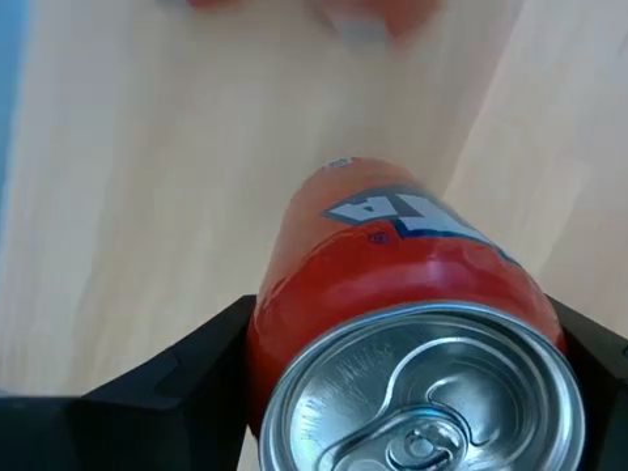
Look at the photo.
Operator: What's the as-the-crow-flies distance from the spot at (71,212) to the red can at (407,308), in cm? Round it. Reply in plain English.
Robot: Around 38 centimeters, point to point.
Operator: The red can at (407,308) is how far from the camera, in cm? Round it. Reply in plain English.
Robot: 7 centimeters or so.
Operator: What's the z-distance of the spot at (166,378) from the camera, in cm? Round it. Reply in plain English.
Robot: Around 6 centimeters.
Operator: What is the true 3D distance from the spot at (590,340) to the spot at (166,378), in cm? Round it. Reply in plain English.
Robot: About 7 centimeters.
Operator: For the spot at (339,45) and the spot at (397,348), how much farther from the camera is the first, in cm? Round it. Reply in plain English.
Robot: Approximately 24 centimeters.
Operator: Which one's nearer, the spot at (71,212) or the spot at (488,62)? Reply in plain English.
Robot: Should be the spot at (488,62).
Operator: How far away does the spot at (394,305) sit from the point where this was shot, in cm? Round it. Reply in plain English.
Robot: The camera is 7 centimeters from the spot at (394,305).
